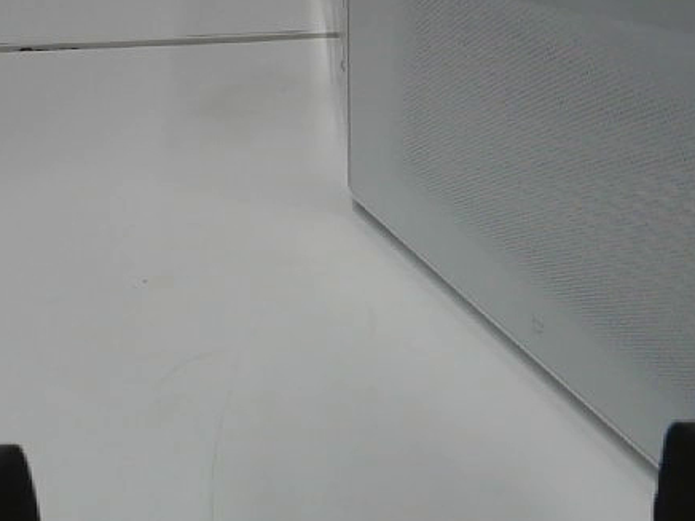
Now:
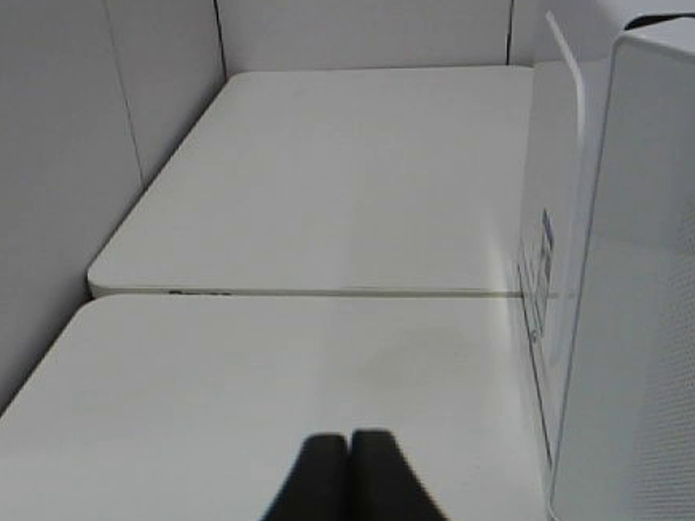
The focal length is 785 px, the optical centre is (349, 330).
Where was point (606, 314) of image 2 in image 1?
[366, 26]
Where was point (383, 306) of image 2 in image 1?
[219, 52]
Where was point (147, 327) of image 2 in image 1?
[5, 82]
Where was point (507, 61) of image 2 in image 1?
out of view
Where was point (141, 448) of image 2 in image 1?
[21, 180]
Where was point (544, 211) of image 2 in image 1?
out of view
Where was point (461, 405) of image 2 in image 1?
[287, 128]
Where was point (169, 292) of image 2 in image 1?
[19, 49]
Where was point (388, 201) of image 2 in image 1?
out of view
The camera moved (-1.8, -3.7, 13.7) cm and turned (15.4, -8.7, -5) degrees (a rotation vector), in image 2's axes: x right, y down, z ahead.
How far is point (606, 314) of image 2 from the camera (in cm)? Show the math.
Same point in image 1: (366, 26)
Lens distortion: small
Corrected for the turn = (366, 26) rotated by (-15.4, 8.7, 5) degrees = (499, 255)
Parallax in x = 499 - 606 = -107 px
Pixels from centre = 499 - 349 = 150 px
Depth = (focal length × move right - pixels from centre × move ahead) / parallax = (785 × (-1.8) - 150 × 13.7) / (-107) = (-1413 - 2055) / (-107) = -3468 / (-107) = 32.4 cm
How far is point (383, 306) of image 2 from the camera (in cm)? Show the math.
Same point in image 1: (219, 52)
Lens distortion: small
Corrected for the turn = (219, 52) rotated by (-15.4, 8.7, 5) degrees = (358, 271)
Parallax in y = 271 - 306 = -35 px
Pixels from centre = 271 - 330 = -59 px
Depth = (focal length × move down - pixels from centre × move ahead) / parallax = (785 × (-3.7) - (-59) × 13.7) / (-35) = (-2904.5 - (-808.3)) / (-35) = -2096.2 / (-35) = 59.9 cm
